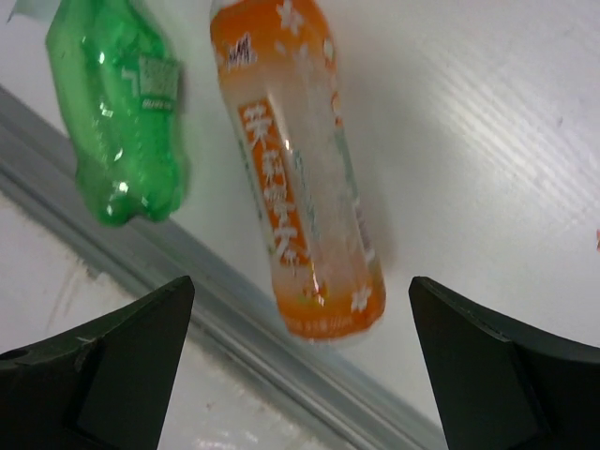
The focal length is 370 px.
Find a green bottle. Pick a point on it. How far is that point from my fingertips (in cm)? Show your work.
Where the fingertips would meet: at (299, 285), depth ≈ 14.9 cm
Green bottle: at (115, 72), depth ≈ 19.3 cm
Ahead = object depth − fingertip depth = 19.3 − 14.9 = 4.4 cm
Right of the fingertips ≈ -9.8 cm
Down from the fingertips ≈ -10.5 cm
Distance = √(ahead² + right² + down²) = √(4.4² + (-9.8)² + (-10.5)²) = 15.0 cm
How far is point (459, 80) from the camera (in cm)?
19.3
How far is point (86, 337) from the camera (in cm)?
8.8
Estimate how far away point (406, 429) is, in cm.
27.5
